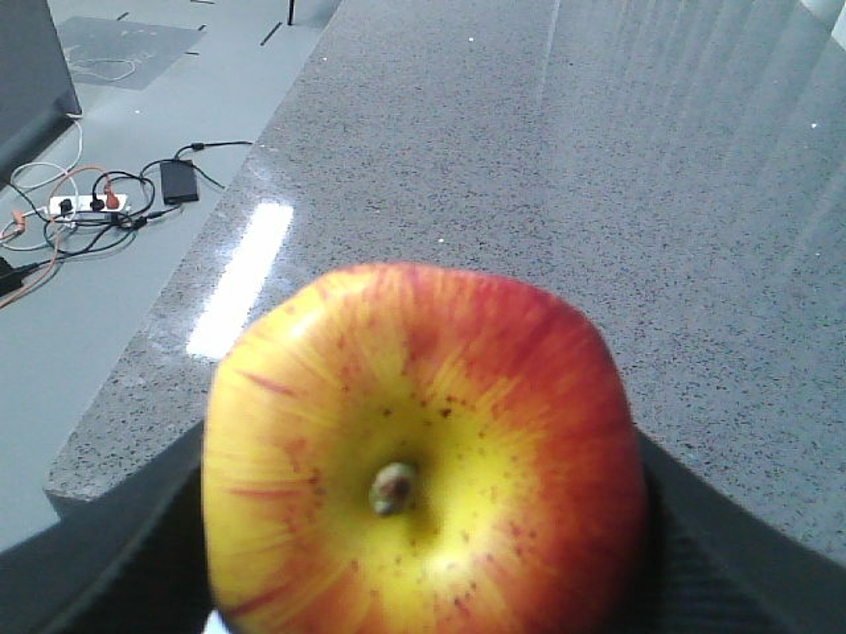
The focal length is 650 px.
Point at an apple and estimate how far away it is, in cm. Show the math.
Pixel: (421, 458)
Endpoints: (204, 448), (636, 448)
Size in pixels = 636 - 204 = 432 px
Physical size: about 6.0 cm
Depth = focal length * physical size / size in pixels = 650 * 6.0 / 432 = 9.0 cm
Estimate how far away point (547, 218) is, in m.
0.535
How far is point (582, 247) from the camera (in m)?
0.508
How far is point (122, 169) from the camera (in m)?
2.103
